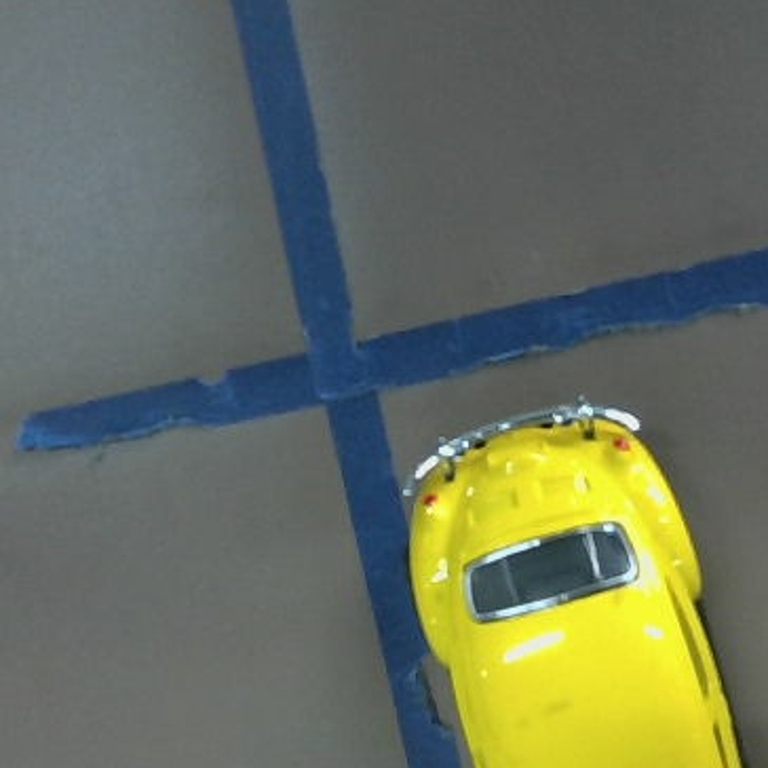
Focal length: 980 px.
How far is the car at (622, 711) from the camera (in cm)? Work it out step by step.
Physical span ≈ 4.2 cm
Endpoints: (471, 757), (720, 683)
Apparent span = sqrt((720 - 471)^2 + (757 - 683)^2) = 260 px
Distance = focal length * physical span / apparent span = 980 * 4.2 / 260 = 15.8 cm
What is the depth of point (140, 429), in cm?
18.7
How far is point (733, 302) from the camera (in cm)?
17.4
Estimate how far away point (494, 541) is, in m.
0.157
